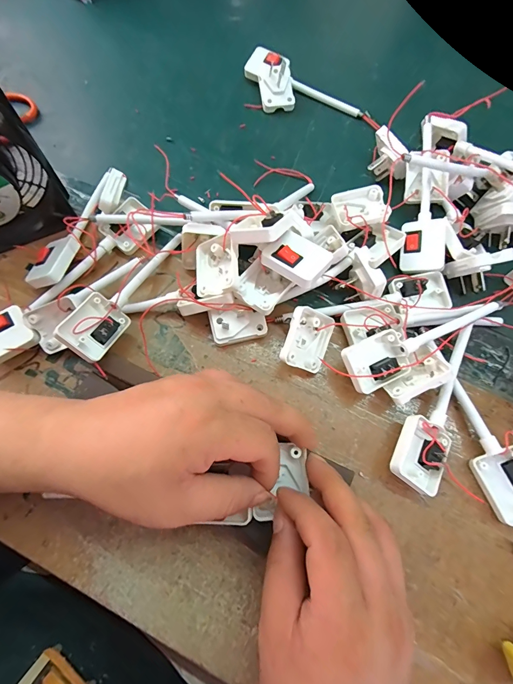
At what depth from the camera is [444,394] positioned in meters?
0.259

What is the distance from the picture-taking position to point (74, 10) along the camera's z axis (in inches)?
19.09

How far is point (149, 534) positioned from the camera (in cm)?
23.9

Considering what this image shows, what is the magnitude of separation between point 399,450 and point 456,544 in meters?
0.079

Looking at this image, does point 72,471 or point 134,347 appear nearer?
point 72,471

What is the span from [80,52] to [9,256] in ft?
1.088

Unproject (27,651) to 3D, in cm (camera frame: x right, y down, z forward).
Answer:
(-14.1, 19.0, 20.6)

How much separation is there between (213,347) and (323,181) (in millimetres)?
227

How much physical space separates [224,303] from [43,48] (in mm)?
483

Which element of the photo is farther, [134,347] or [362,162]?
[362,162]

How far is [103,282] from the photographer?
0.296m

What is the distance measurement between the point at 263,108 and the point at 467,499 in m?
0.452

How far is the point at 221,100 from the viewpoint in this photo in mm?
413

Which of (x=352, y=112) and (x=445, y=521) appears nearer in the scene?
(x=445, y=521)

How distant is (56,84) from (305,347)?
467 millimetres

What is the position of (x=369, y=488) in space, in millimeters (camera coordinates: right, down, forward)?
(85, 110, 252)

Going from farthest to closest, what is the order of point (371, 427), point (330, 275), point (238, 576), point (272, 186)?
point (272, 186)
point (330, 275)
point (371, 427)
point (238, 576)

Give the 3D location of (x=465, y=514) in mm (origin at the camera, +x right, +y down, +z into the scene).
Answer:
(155, 128, 248)

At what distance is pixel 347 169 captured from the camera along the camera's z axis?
0.378 m

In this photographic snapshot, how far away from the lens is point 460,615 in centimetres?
22.6

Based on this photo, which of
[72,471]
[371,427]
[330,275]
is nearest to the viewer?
[72,471]

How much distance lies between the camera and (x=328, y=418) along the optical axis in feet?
0.885

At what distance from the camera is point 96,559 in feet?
0.766
